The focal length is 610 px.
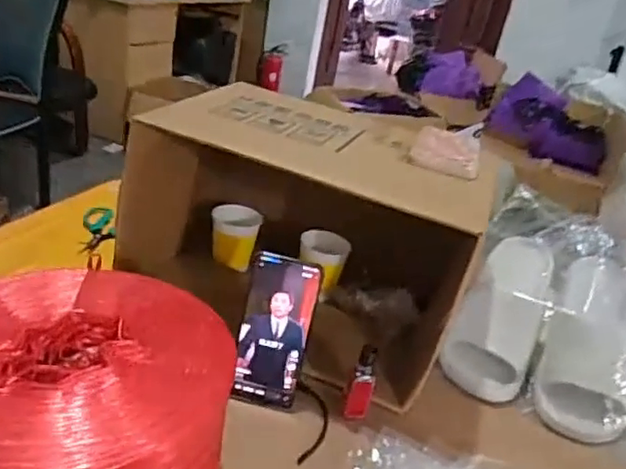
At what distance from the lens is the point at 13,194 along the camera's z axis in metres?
2.327

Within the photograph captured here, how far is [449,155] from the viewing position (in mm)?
777

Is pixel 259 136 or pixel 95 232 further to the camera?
pixel 95 232

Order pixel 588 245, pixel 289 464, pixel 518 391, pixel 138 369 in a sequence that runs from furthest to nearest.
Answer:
pixel 588 245 → pixel 518 391 → pixel 289 464 → pixel 138 369

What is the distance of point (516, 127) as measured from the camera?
2.725m

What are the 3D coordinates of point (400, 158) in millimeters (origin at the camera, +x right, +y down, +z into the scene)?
(106, -93, 750)

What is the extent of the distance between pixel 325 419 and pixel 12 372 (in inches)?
12.96

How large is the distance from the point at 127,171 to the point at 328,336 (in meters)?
0.326

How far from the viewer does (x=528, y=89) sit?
2.650 meters

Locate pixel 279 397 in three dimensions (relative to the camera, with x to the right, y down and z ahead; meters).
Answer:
(-0.037, 0.178, 0.669)

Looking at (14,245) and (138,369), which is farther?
(14,245)

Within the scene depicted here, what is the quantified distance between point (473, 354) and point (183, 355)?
0.429m

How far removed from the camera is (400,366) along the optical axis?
77.9 cm

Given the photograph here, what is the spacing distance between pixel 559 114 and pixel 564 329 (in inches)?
80.87

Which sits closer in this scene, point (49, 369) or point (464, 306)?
point (49, 369)

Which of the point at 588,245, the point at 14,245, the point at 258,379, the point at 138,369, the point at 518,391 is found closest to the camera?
the point at 138,369

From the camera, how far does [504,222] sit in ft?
3.148

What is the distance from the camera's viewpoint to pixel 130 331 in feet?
1.787

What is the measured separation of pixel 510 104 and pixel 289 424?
2.375 meters

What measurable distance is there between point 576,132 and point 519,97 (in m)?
0.276

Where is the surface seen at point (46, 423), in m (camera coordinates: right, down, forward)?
(-0.202, 0.144, 0.455)

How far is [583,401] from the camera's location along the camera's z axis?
76.7 cm

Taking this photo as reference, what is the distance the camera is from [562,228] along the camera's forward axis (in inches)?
40.24
